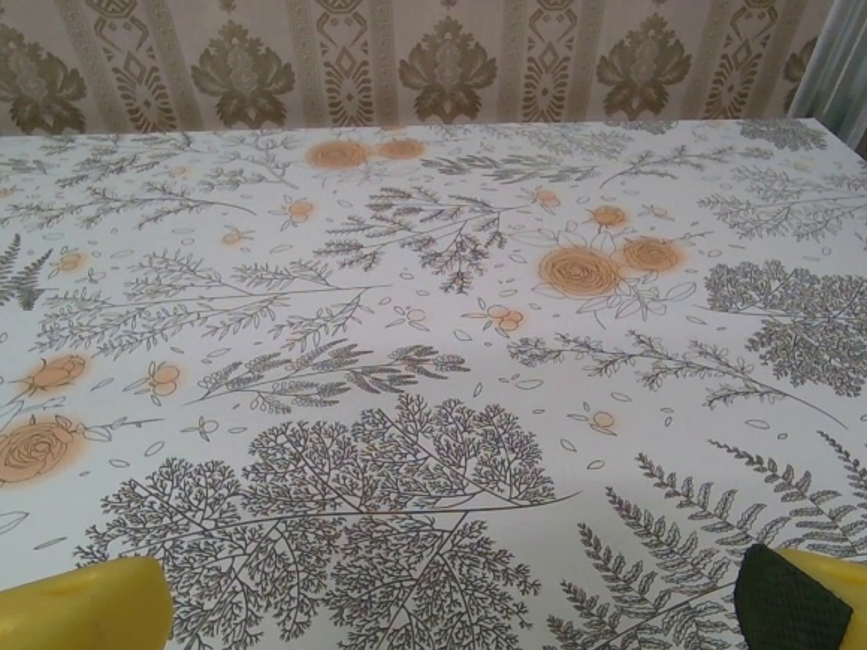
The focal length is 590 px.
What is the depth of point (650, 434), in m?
0.219
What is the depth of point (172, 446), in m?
0.213
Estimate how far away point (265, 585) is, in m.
0.177
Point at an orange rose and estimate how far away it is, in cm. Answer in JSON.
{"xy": [582, 272], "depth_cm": 28.8}
